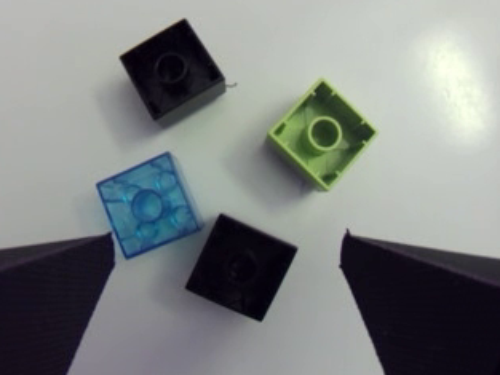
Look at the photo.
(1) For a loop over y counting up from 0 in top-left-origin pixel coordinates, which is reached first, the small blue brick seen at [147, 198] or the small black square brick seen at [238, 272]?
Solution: The small blue brick
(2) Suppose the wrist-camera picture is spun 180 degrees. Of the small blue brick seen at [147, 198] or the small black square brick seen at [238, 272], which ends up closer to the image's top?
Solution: The small black square brick
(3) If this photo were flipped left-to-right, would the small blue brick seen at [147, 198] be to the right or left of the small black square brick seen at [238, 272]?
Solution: Right
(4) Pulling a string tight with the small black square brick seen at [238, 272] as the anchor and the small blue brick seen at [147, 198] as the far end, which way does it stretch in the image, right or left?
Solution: Left
